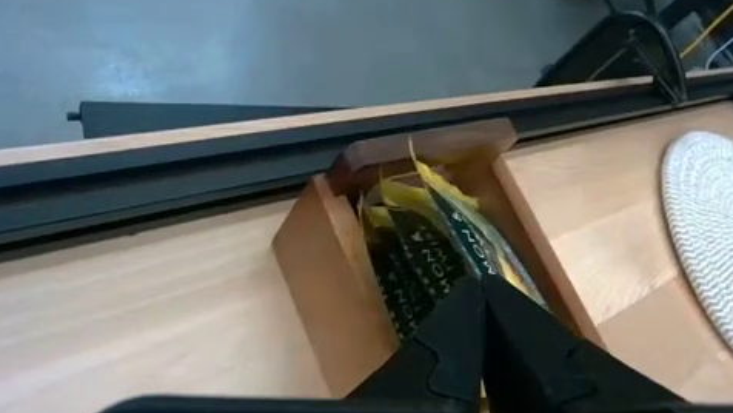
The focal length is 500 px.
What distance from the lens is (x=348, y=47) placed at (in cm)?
141.1

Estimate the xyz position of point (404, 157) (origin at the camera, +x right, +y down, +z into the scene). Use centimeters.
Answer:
(1.2, -1.4, 14.9)

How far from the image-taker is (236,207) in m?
0.184

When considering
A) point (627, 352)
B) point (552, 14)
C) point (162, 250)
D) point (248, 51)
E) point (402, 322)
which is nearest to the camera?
point (402, 322)

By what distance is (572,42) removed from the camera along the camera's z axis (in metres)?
1.919

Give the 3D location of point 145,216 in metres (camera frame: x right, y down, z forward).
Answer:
(-0.066, 0.003, 0.158)

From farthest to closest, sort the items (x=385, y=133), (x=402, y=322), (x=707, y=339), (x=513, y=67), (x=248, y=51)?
1. (x=513, y=67)
2. (x=248, y=51)
3. (x=707, y=339)
4. (x=385, y=133)
5. (x=402, y=322)

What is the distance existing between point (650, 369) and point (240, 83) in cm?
113.1

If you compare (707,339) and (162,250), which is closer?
(162,250)

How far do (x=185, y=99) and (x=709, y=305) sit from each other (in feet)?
3.567

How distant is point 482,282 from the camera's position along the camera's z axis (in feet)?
0.327

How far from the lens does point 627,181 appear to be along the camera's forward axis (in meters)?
0.294

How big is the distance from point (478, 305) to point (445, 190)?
2.81 inches

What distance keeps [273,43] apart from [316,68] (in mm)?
122

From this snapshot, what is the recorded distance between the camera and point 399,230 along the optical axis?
0.455 feet

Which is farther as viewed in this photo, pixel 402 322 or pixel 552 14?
pixel 552 14

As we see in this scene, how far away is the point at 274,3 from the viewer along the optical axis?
1375mm

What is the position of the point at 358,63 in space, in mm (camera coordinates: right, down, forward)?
(-20, -394, 1392)

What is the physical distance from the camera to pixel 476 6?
1.765 metres

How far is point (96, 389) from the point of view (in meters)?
0.144

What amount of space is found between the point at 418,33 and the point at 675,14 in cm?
93.6

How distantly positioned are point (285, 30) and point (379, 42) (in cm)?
28.0

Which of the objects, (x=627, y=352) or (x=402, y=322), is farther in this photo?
(x=627, y=352)
